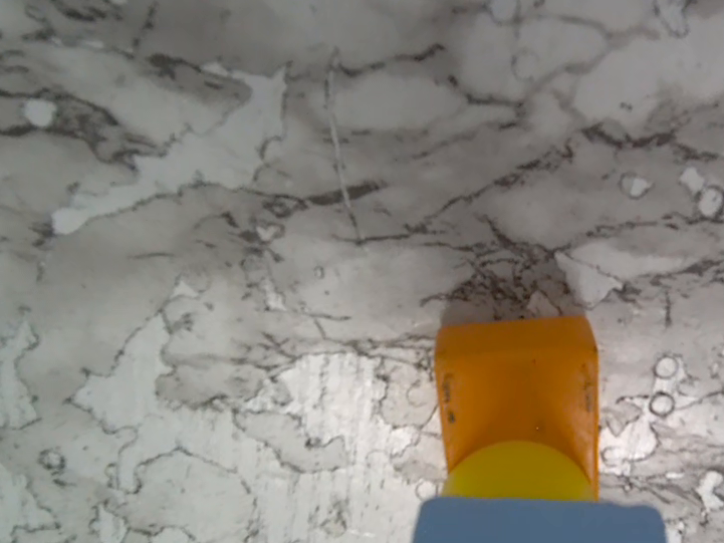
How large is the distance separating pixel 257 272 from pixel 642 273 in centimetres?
7.1

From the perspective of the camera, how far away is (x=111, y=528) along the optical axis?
0.522 feet

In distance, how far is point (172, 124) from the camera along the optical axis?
12.4 cm

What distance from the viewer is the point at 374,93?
4.56 inches

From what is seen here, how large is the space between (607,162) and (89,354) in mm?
102

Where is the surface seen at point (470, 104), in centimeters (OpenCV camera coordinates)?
(1.9, -2.6, 11.3)

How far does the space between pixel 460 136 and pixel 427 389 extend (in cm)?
4.8

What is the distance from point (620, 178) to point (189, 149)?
7.3 cm

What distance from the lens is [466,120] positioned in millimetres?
114

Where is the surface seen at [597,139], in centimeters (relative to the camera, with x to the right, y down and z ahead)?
(4.1, -2.1, 11.1)

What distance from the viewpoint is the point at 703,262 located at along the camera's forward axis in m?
0.115

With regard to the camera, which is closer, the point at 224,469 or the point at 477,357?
the point at 477,357

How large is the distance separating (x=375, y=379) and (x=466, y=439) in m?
0.024

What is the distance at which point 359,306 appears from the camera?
0.130 m

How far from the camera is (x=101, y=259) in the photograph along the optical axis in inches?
5.32

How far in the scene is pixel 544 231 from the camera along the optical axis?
118 mm

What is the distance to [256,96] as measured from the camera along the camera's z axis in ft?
0.392

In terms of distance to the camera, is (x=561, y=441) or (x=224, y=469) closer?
(x=561, y=441)

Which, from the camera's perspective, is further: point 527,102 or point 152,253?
point 152,253

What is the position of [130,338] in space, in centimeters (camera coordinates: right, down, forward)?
(-4.1, 1.3, 14.1)

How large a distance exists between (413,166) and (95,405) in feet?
0.257
